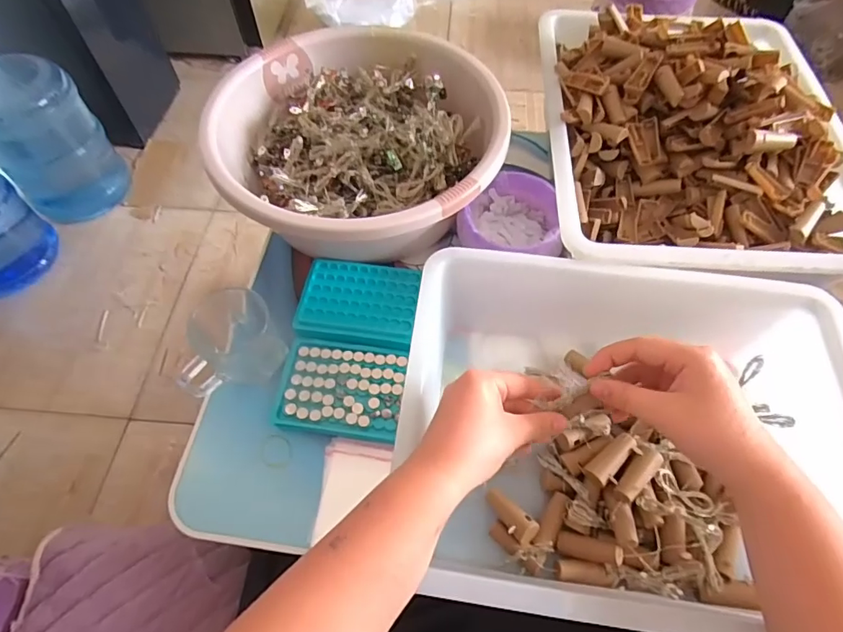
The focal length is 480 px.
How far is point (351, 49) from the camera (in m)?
0.523
